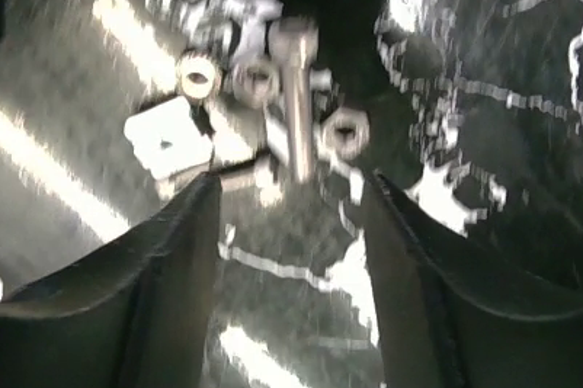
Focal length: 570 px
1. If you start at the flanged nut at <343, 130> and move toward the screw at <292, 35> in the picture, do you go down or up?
Up.
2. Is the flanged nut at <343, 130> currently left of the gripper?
No.
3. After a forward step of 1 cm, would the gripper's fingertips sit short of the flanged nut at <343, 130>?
Yes.
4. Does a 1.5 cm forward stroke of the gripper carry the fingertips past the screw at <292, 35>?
No.
